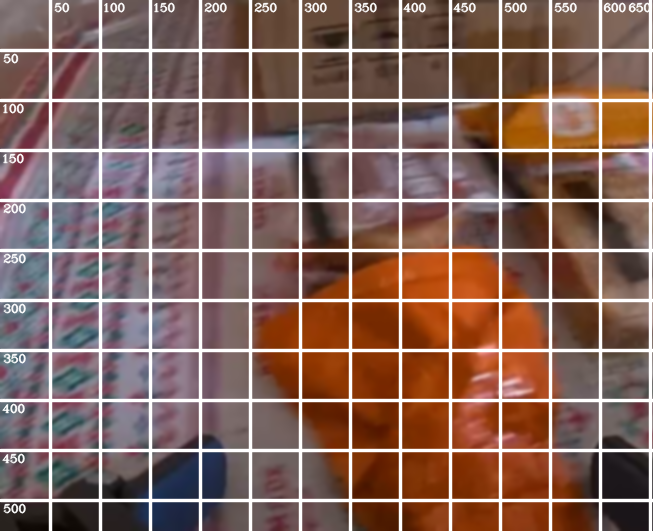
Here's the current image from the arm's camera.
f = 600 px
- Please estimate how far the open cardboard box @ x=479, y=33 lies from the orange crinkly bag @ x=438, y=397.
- approximately 18.3 cm
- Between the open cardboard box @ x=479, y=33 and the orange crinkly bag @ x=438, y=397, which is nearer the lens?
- the orange crinkly bag
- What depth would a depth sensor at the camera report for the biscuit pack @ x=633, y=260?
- approximately 16.9 cm
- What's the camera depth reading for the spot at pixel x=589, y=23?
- approximately 24.5 cm
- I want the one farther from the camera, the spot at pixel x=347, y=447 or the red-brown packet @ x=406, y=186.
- the red-brown packet @ x=406, y=186
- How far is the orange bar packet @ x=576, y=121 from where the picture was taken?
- approximately 18.7 cm
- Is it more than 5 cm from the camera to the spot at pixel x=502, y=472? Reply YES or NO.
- YES
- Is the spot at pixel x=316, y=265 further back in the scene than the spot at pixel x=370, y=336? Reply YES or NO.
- YES
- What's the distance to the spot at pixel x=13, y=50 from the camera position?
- approximately 46.5 cm
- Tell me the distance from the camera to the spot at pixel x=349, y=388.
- approximately 13.4 cm
